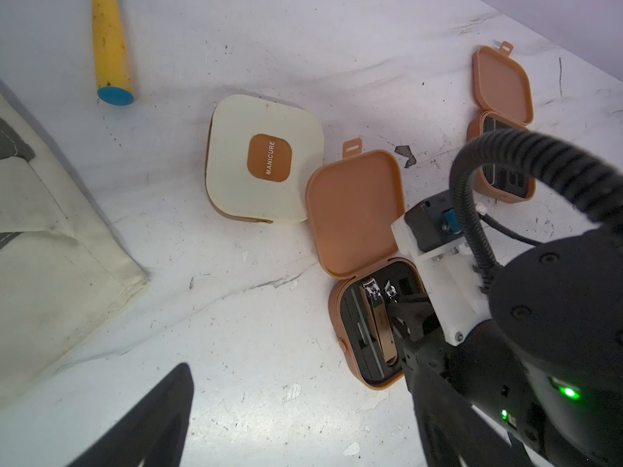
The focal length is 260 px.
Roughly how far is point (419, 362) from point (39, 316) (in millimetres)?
279

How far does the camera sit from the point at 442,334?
0.190 meters

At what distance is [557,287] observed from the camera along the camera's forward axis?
10.3 cm

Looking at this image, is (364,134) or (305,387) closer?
(305,387)

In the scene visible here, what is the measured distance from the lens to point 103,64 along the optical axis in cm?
20.9

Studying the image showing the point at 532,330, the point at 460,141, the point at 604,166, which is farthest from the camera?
the point at 460,141

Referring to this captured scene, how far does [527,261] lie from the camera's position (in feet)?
0.388

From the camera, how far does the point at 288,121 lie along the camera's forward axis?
0.832 ft

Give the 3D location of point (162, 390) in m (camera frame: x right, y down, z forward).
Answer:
(-0.045, 0.044, 0.078)

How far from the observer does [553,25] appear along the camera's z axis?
445mm

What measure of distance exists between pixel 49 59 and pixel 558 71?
0.707 metres

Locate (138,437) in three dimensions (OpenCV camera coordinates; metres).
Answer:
(-0.043, 0.047, 0.065)

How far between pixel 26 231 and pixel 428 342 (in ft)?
1.006

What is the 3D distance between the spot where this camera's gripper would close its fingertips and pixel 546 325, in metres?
0.088

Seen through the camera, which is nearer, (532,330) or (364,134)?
(532,330)

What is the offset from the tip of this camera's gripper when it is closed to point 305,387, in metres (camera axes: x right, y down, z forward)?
(-0.004, 0.091, 0.161)

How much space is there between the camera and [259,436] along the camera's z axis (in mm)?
238

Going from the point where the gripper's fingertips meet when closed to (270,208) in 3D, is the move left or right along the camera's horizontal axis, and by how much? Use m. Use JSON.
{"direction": "left", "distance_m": 0.036}

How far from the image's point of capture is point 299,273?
0.268 m

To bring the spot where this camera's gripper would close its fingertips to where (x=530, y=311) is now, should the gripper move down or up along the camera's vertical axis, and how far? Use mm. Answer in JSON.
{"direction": "up", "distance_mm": 21}

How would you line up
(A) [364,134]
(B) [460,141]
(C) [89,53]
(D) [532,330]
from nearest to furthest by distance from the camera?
(D) [532,330], (C) [89,53], (A) [364,134], (B) [460,141]

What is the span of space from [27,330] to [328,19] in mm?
405

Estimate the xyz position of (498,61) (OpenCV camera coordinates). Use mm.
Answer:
(284, -245, 401)

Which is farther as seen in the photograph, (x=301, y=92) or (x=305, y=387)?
(x=301, y=92)

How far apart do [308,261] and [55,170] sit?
0.222 meters

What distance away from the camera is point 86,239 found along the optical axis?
0.671 ft

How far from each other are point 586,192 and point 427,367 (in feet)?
0.232
